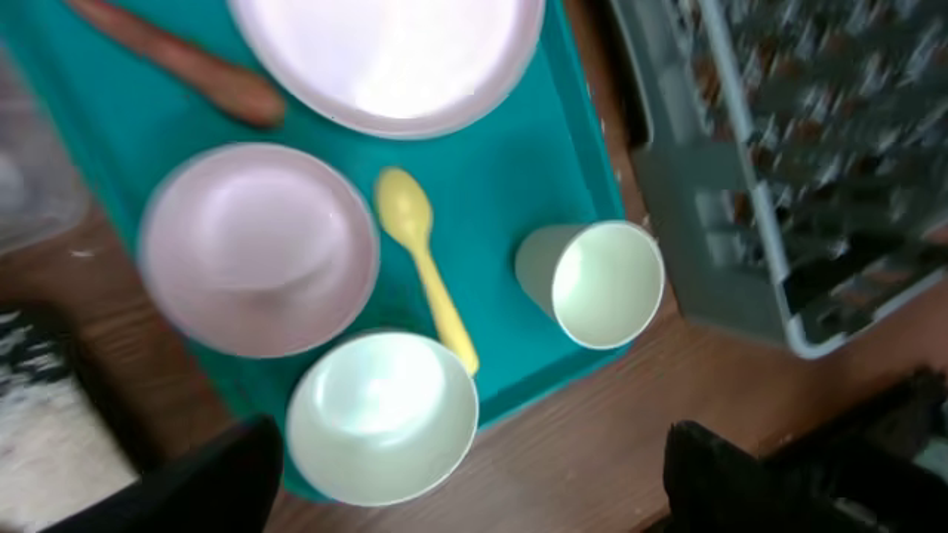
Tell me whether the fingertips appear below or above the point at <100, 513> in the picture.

In the picture, the fingertips are above the point at <100, 513>.

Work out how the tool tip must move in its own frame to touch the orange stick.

I'd say 154 mm left, 60 mm up and 207 mm forward.

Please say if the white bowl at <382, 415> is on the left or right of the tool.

Looks like left.

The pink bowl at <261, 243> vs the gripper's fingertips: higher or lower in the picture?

The pink bowl at <261, 243> is higher in the picture.

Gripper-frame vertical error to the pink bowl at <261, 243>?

The up/down offset of the pink bowl at <261, 243> from the tool axis, in the gripper frame, is 46 mm down.

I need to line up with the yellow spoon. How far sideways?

Roughly 36 mm left.

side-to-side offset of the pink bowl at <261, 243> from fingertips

133 mm left to line up with the pink bowl at <261, 243>.

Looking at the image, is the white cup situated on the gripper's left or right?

Going by the photo, right.

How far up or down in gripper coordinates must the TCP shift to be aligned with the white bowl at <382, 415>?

The TCP, moving up or down in the gripper frame to center on the white bowl at <382, 415>, needs to go 165 mm down.

